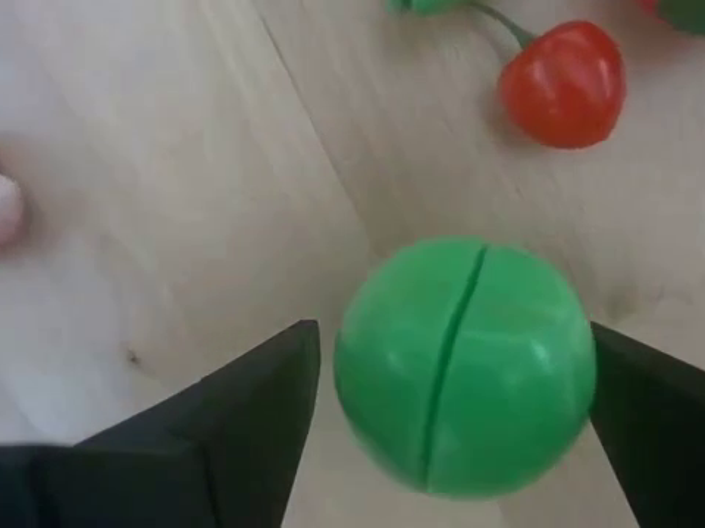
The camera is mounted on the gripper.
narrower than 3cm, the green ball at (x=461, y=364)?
no
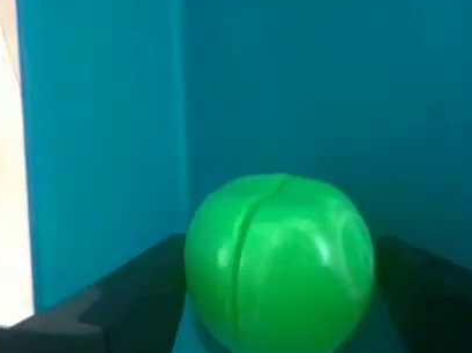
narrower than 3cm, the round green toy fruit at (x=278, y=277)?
no
